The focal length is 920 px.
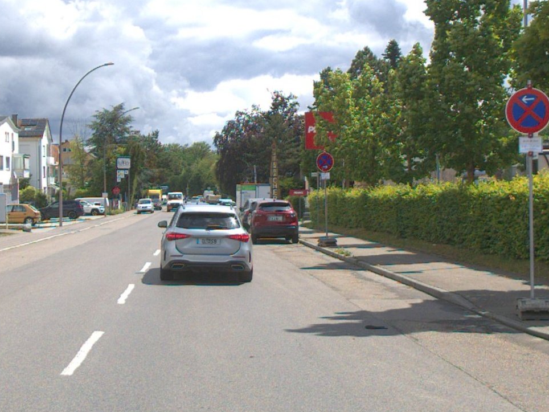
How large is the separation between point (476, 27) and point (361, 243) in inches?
344

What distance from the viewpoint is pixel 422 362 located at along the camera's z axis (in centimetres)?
907

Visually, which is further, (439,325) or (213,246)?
(213,246)

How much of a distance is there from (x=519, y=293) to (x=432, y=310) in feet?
6.47

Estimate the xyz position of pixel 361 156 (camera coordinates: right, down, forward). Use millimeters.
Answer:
(3610, -1935, 38446)

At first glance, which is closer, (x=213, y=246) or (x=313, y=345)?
(x=313, y=345)

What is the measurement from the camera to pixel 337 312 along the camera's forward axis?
43.6 feet

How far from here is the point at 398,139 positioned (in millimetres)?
30418

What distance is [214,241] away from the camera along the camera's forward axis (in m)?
16.8

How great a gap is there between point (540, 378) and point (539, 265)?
1039 centimetres

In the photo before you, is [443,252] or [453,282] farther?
[443,252]

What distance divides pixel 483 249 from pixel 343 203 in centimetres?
2047

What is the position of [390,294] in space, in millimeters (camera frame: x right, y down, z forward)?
(1955, 1434, 15779)

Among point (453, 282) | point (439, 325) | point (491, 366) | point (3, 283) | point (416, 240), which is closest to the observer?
point (491, 366)

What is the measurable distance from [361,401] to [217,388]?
1.21 metres

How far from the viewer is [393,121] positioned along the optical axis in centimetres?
3156

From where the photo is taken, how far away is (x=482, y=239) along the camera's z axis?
22267 mm

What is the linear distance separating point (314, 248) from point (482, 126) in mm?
8166

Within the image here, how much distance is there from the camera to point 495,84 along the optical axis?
2369 cm

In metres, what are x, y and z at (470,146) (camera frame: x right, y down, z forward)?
(4.98, -1.46, 23.77)

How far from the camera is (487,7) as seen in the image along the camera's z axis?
23.9 m

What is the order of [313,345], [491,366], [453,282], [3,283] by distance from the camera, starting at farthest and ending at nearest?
[3,283] → [453,282] → [313,345] → [491,366]

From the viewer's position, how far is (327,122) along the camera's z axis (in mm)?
52120
